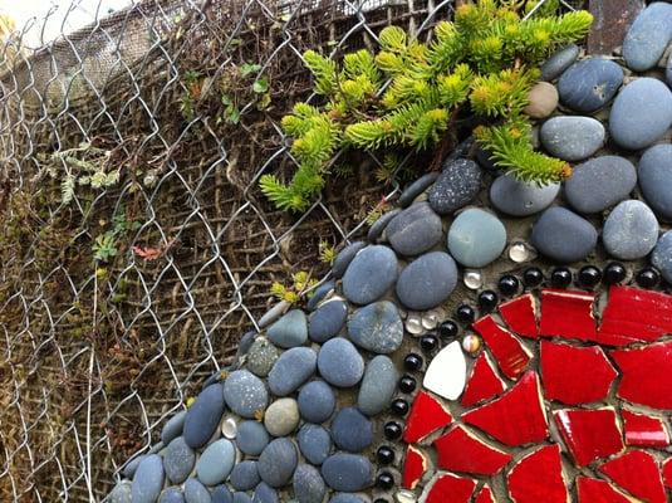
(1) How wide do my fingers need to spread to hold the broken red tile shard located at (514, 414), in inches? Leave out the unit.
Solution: 2.1
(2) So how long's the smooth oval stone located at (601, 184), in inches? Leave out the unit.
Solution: 2.1
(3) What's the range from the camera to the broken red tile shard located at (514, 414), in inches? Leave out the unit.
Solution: 26.7
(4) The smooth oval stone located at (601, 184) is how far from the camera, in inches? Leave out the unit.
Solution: 25.6
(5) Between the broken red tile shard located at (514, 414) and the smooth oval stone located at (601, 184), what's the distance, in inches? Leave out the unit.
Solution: 7.0
